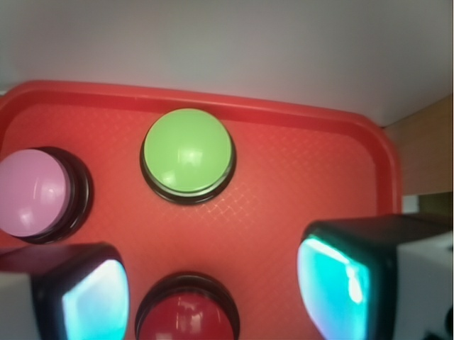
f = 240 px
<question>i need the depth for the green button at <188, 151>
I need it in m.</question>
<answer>0.198 m</answer>
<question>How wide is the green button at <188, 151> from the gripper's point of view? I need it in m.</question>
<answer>0.075 m</answer>
